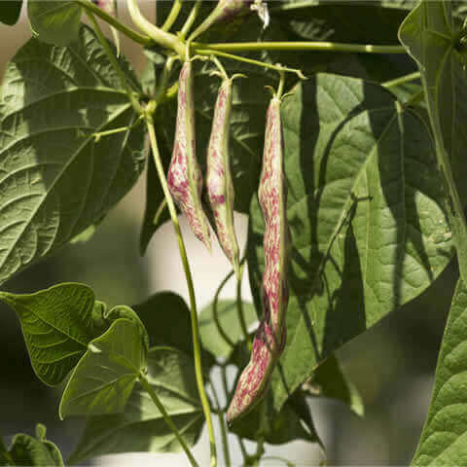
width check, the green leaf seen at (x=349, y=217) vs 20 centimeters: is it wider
No

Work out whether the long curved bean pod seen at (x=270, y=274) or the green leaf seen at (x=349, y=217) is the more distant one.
green leaf

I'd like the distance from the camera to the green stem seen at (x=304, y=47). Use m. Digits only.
0.404

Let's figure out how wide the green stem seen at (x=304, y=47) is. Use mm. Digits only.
3

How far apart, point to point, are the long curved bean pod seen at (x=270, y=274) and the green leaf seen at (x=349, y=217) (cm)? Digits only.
7.3

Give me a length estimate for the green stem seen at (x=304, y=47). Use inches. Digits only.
3.6

